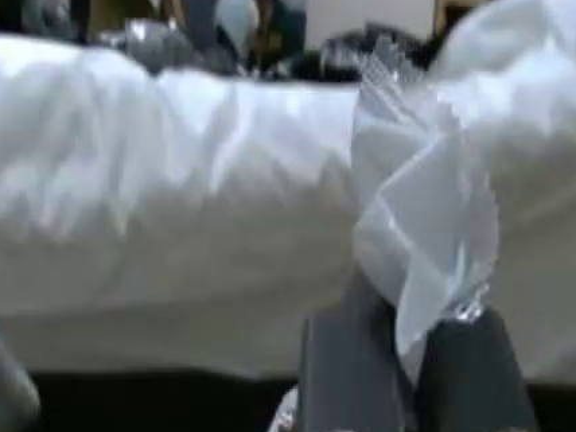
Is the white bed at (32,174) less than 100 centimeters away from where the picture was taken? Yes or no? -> yes
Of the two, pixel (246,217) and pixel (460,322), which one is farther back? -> pixel (246,217)
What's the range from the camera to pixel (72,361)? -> approx. 64.7 centimeters
